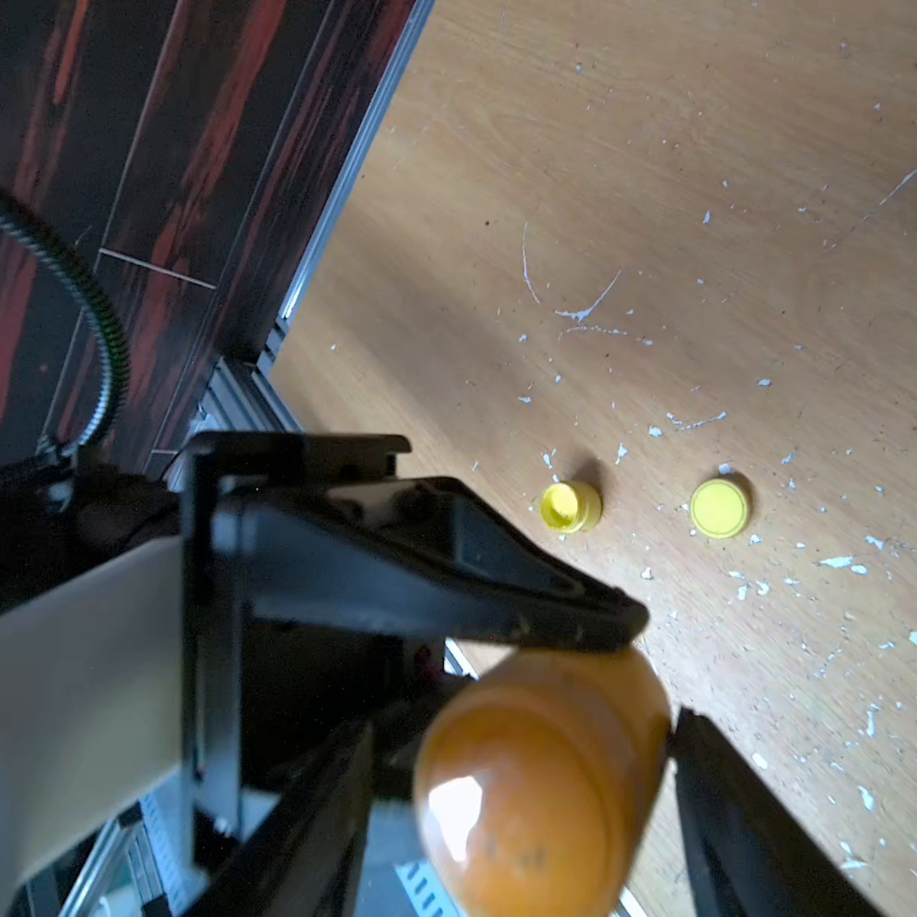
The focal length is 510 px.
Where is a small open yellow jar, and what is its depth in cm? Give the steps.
Location: (570, 506)
Opposite edges: (539, 512), (603, 501)
Apparent span = √((603 - 539)² + (512 - 501)²) = 65 px
True span ≈ 4.4 cm
Depth = focal length · true span / apparent span = 510 · 4.4 / 65 = 34.5 cm
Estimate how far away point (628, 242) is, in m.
0.355
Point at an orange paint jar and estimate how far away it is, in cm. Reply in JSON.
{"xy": [540, 786], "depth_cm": 7.1}
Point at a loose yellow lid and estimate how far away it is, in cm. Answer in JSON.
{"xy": [718, 509], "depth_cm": 30.1}
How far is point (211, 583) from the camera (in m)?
0.114
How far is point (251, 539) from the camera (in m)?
0.106
